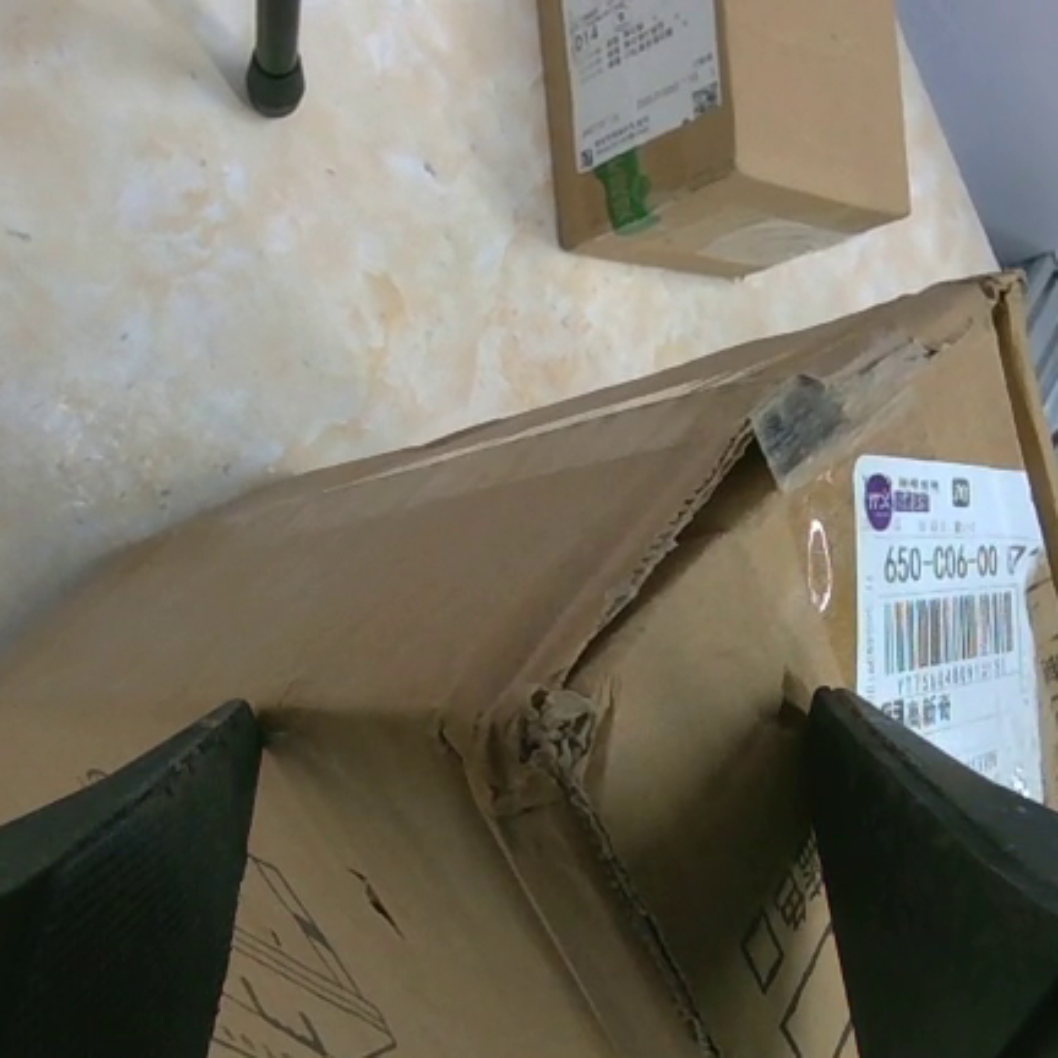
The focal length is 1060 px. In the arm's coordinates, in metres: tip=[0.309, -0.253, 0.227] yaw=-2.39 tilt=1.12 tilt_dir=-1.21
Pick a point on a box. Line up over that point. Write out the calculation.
Box: pixel (562, 584)
Where the gripper would land: (536, 717)
Offset right in the image ≈ -0.011 m (measured parallel to the ground, though from here the point appears right of the landing spot)
Offset up in the image ≈ 0.016 m
Image right, in the arm's axes = (cos(yaw), sin(yaw)) = (cos(-2.39), sin(-2.39)) = (-0.731, -0.683)
Image up, in the arm's axes = (-sin(yaw), cos(yaw)) = (0.683, -0.731)
Move = offset right · image right + offset up · image up = -0.011 · (-0.731, -0.683) + 0.016 · (0.683, -0.731) = (0.019, -0.004) m
Target = tip + move = (0.309, -0.253) + (0.019, -0.004) = (0.328, -0.257) m
Length of the move = √(0.019² + (-0.004)²) = 0.019 m
Lined up to begin with (within 0.02 m)? 0.019 < 0.02, so yes
